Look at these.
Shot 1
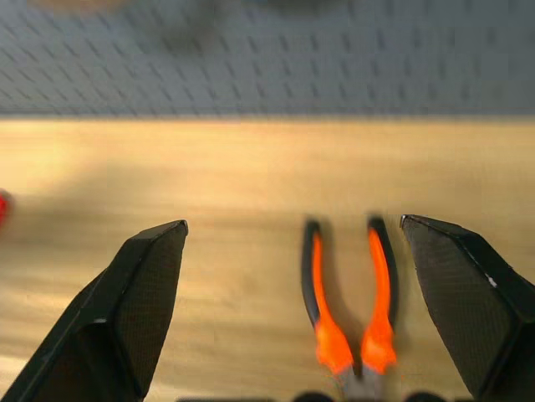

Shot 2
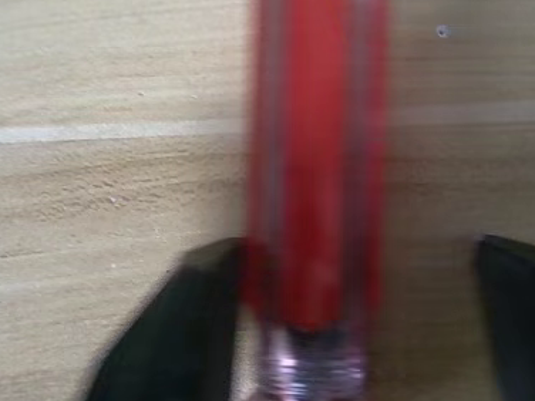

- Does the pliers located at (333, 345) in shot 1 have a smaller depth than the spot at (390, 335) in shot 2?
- no
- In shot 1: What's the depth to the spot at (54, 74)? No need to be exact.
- approx. 13 inches
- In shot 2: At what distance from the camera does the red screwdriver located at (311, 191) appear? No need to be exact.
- approx. 4 inches
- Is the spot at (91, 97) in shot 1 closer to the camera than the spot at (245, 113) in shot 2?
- no
